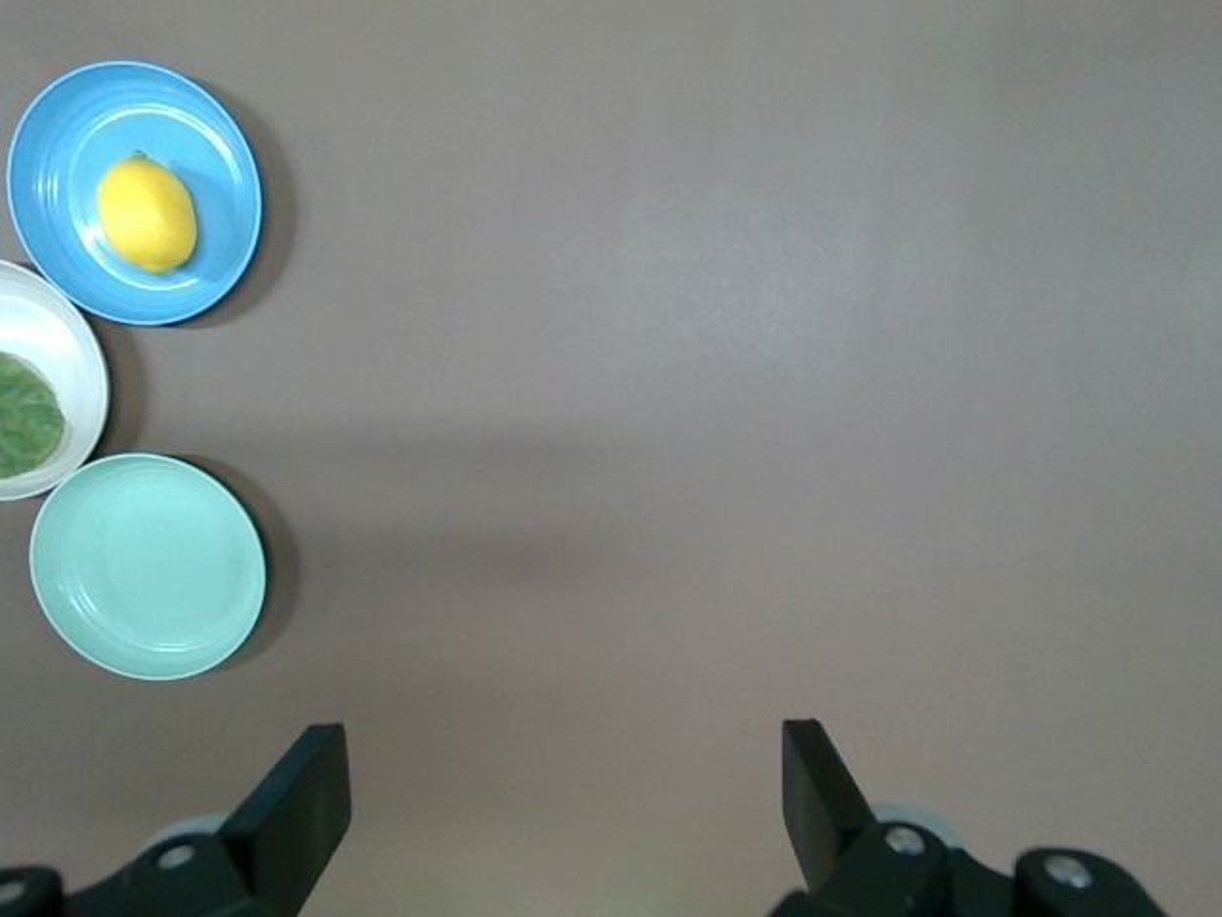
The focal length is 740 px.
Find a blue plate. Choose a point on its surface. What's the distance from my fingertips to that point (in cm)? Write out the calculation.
Where the fingertips would meet: at (566, 730), depth ≈ 16.4 cm
Blue plate: at (214, 249), depth ≈ 59.8 cm
Forward = object depth - fingertip depth = 59.8 - 16.4 = 43.4 cm
Right of the fingertips ≈ -31.6 cm
Down from the fingertips ≈ -23.3 cm
Total distance = √(forward² + right² + down²) = √(43.4² + (-31.6)² + (-23.3)²) = 58.5 cm
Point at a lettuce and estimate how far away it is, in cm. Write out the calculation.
Pixel: (25, 417)
Edges: (32, 369), (32, 469)
Size in pixels = 469 - 369 = 100 px
Real size ≈ 8.2 cm
Distance = focal length × real size / size in pixels = 740 × 8.2 / 100 = 60.7 cm
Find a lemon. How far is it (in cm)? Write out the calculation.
Pixel: (144, 213)
Edges: (105, 236), (187, 195)
Size in pixels = √((187 - 105)² + (236 - 195)²) = 92 px
Real size ≈ 6.5 cm
Distance = focal length × real size / size in pixels = 740 × 6.5 / 92 = 52.3 cm
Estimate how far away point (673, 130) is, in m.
0.586
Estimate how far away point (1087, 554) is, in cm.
63.5
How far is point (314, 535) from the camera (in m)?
0.642
